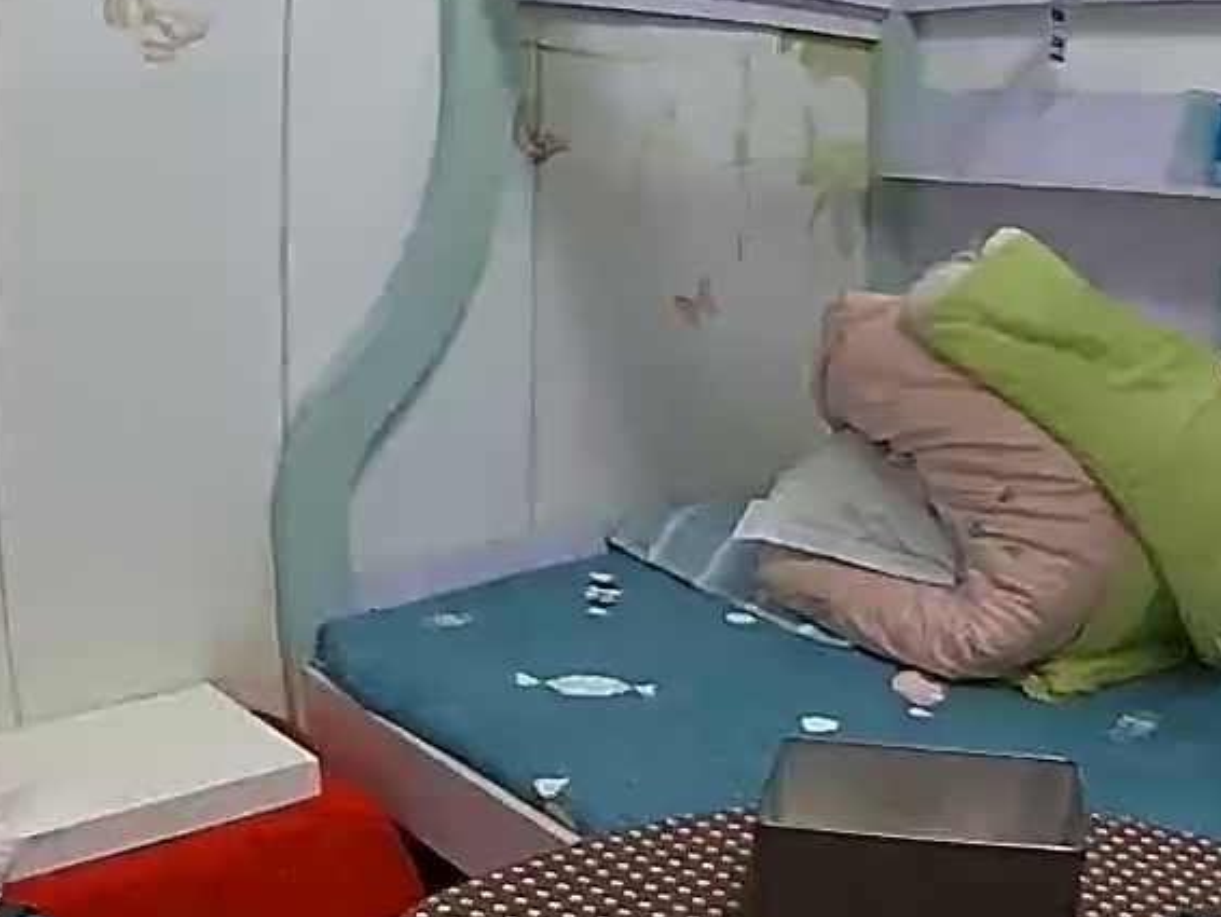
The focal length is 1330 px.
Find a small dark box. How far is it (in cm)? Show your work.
Location: (887, 855)
Edges: (754, 846), (1079, 874)
Size in the image = sqrt((1079 - 754)**2 + (874 - 846)**2) = 326 px
Physical size ~ 13.9 cm
Depth = focal length * physical size / size in the image = 1330 * 13.9 / 326 = 56.7 cm
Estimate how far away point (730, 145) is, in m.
2.090
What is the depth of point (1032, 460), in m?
1.566
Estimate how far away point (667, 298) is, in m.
2.075
